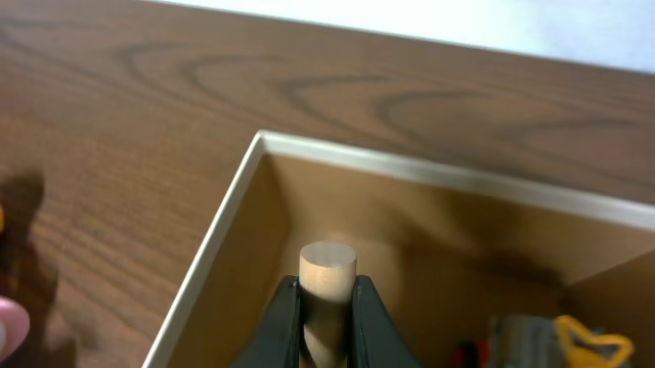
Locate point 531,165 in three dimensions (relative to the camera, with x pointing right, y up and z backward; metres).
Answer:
(0.160, 0.013, -0.254)

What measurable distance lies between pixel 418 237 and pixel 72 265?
0.242 metres

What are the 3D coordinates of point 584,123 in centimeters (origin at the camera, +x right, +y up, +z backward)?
(21.5, 4.9, -27.1)

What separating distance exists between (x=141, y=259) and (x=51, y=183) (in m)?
0.119

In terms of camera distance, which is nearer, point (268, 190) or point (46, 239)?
point (268, 190)

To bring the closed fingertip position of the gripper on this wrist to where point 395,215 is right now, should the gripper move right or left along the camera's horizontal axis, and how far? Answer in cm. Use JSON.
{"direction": "right", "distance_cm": 3.9}

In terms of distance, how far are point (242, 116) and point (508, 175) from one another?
22.6 cm

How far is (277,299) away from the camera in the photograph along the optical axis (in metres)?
0.081

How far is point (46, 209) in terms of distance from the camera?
0.262m

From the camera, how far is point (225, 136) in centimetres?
28.8

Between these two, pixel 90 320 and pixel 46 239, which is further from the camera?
pixel 46 239

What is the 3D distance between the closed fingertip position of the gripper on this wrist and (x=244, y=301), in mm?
90

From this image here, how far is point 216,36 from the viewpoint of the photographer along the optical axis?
0.361m

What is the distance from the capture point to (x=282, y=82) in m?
0.318

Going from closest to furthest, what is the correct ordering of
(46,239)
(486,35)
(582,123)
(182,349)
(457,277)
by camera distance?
(182,349), (457,277), (46,239), (582,123), (486,35)

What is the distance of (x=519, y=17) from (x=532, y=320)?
0.264 m

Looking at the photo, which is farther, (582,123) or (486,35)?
(486,35)

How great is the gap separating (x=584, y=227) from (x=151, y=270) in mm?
252

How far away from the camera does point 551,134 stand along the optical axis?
267 millimetres

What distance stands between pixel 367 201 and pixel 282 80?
189mm

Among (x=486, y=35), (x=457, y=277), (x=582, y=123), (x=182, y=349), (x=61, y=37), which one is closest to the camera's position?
(x=182, y=349)

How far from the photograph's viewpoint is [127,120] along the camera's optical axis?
30.6 cm

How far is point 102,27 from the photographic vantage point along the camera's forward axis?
1.268ft

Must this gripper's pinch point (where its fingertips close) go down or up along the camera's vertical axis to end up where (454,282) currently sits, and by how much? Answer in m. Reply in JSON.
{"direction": "down", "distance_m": 0.029}

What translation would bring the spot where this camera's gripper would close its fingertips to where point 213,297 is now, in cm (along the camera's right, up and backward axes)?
(-4.5, -1.2, -4.0)

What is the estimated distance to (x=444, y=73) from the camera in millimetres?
310

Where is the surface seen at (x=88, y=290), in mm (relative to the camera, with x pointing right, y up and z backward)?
(-162, -75, -226)
